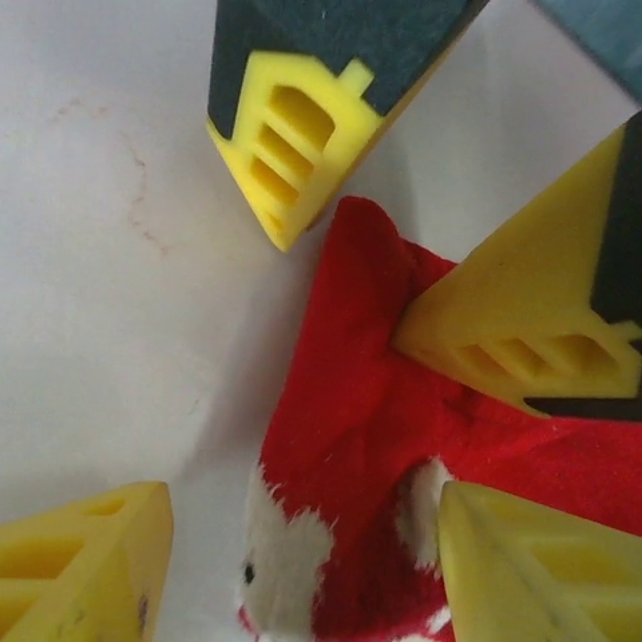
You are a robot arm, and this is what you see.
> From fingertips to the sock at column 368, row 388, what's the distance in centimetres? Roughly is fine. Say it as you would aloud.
Three centimetres.
